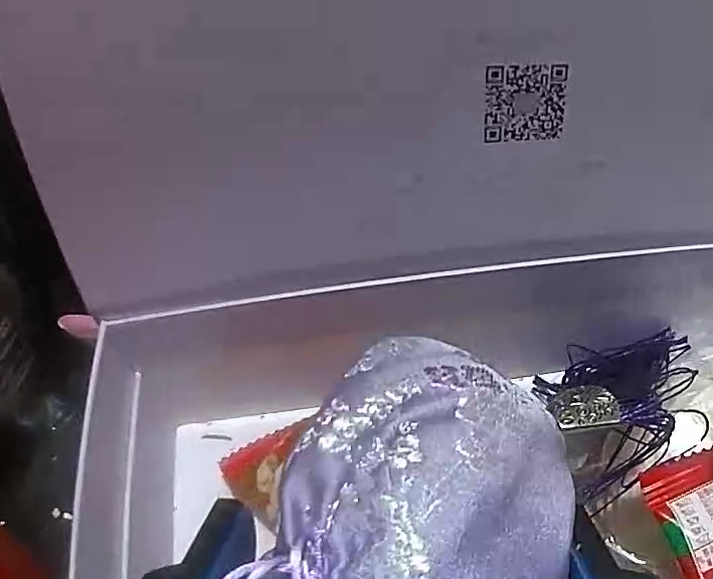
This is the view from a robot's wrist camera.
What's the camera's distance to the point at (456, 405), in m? About 0.100 m.
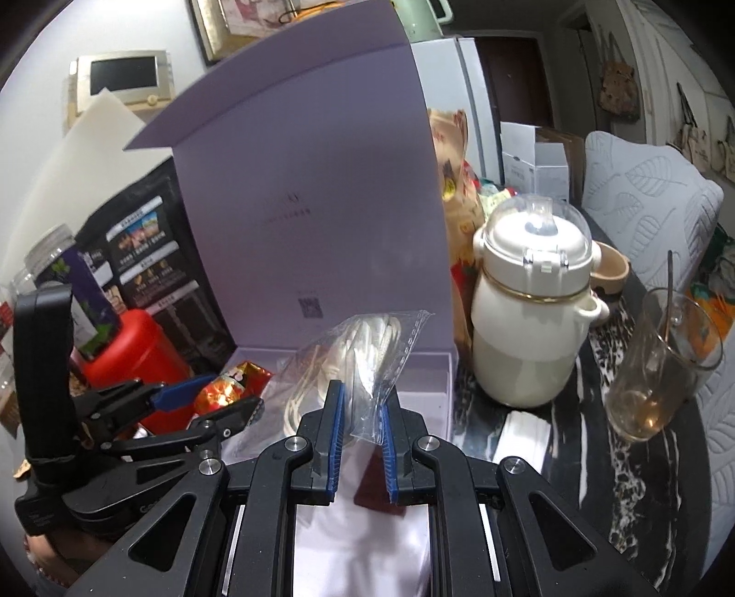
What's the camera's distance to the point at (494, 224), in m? About 0.167 m.
